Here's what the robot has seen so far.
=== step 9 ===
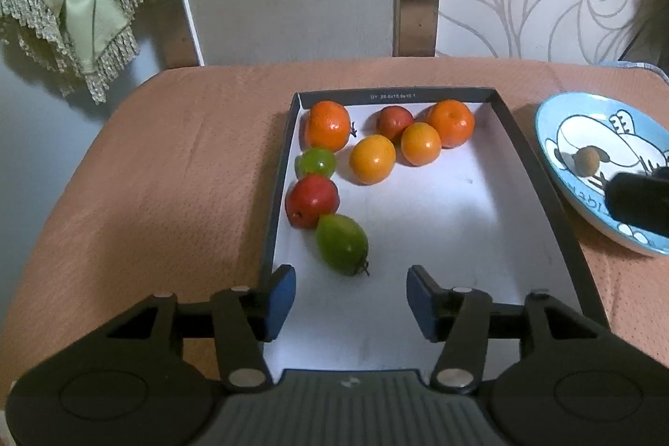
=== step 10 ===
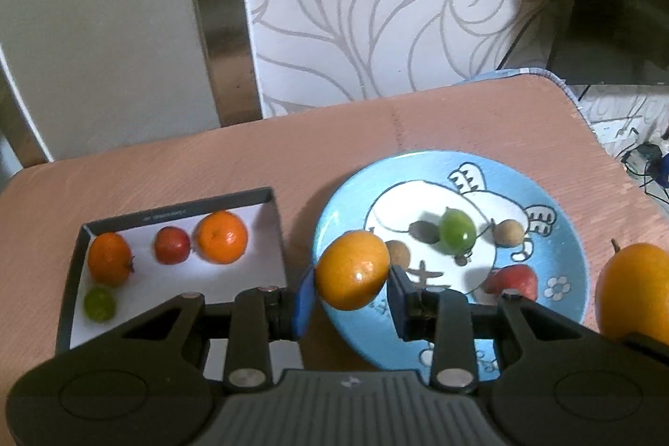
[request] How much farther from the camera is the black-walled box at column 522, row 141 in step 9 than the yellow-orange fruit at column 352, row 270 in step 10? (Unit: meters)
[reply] 0.105 m.
